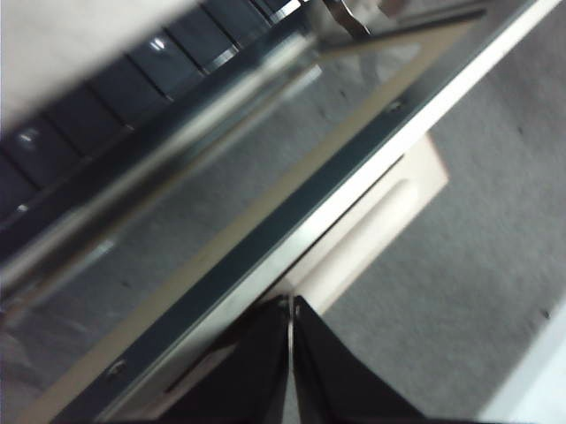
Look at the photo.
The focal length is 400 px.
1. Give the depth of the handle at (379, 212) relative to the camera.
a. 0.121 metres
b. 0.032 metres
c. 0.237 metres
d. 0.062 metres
a. 0.121 metres
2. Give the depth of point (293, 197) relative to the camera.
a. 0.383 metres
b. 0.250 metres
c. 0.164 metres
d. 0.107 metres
d. 0.107 metres
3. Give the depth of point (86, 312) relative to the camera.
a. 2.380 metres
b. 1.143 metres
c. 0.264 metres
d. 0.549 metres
c. 0.264 metres
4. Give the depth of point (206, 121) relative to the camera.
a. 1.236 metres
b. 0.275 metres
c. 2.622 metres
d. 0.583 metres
b. 0.275 metres
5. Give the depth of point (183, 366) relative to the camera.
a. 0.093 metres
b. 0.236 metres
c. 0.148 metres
a. 0.093 metres
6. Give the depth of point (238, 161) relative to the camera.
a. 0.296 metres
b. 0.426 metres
a. 0.296 metres
